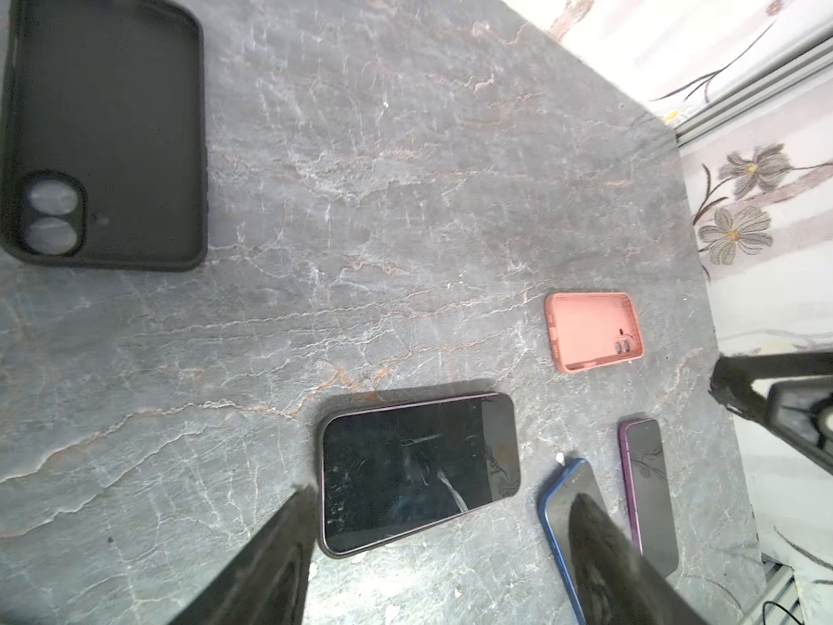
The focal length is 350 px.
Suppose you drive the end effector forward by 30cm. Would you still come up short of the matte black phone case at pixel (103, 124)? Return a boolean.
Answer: False
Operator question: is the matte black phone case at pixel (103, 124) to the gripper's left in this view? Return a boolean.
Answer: True
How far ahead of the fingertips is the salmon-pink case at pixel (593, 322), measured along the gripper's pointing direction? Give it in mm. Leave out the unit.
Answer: 271
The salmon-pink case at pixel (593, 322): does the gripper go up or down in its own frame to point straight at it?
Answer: down
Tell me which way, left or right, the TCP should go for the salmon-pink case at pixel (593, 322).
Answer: right
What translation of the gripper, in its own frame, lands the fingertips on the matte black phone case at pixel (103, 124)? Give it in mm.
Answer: left: 170; up: 86; forward: 138
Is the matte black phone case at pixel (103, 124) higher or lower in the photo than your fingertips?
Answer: Higher
